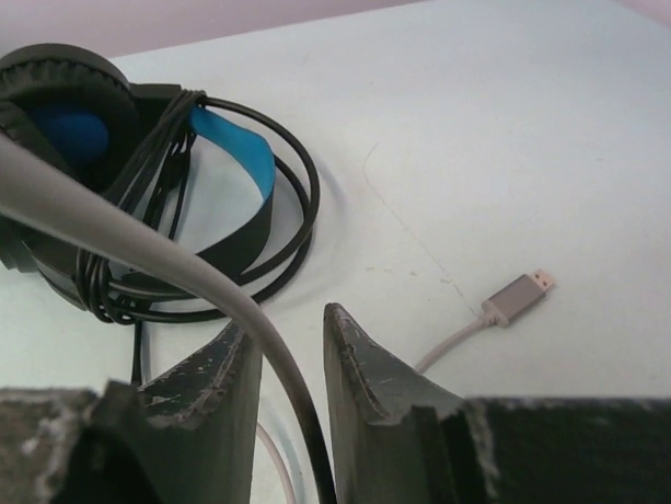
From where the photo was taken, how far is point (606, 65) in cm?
47.3

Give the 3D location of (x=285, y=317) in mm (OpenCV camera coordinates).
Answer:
(-30, 38, 272)

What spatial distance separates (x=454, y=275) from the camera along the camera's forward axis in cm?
29.9

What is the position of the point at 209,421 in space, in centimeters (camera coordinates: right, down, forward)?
(-1.8, 2.4, 6.5)

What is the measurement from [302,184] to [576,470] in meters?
0.31

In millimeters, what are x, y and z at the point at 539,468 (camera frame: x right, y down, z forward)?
(13, 14, 32)

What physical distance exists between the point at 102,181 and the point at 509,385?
0.29 meters

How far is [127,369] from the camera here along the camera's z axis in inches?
9.64

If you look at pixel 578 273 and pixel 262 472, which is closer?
pixel 262 472

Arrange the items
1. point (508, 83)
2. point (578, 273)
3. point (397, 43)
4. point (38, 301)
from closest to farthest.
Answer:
point (38, 301), point (578, 273), point (508, 83), point (397, 43)

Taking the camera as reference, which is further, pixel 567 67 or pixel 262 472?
pixel 567 67

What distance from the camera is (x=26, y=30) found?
1.573 ft

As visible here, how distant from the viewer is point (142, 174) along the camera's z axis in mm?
255

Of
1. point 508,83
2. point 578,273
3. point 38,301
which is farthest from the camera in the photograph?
point 508,83

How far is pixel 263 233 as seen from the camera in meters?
0.29

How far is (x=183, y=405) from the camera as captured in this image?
0.07m

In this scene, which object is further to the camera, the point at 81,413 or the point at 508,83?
the point at 508,83

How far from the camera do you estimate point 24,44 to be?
488 millimetres

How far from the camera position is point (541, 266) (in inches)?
12.06

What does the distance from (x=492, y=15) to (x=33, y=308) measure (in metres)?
0.54

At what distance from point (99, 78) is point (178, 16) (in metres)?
0.31

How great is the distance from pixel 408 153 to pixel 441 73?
128mm

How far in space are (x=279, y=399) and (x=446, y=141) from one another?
9.79 inches
